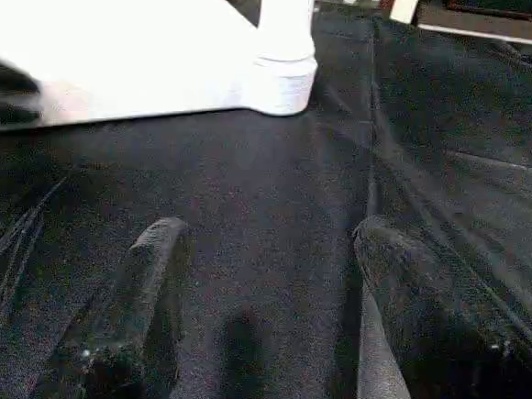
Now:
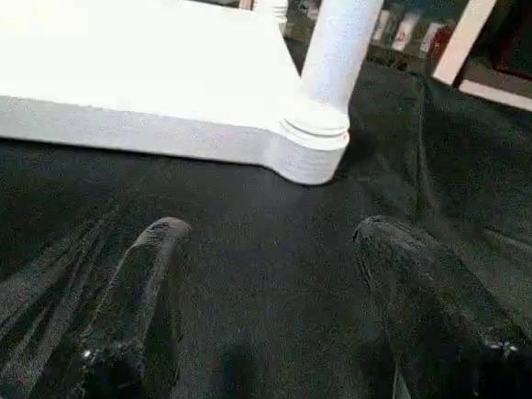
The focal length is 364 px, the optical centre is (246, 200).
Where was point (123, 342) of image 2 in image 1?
on the gripper
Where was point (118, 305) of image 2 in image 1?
on the gripper
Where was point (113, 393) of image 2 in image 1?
on the gripper
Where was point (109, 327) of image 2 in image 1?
on the gripper
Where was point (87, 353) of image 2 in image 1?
on the gripper
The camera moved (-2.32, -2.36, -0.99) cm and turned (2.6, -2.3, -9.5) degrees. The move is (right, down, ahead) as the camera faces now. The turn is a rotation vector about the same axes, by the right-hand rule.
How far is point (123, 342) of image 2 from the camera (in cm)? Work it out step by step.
Same point in image 1: it moves with the camera, so can't triangulate
Depth ~ 6.1 cm
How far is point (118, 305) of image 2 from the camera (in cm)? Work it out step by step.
Same point in image 1: it moves with the camera, so can't triangulate
Depth ~ 6.8 cm
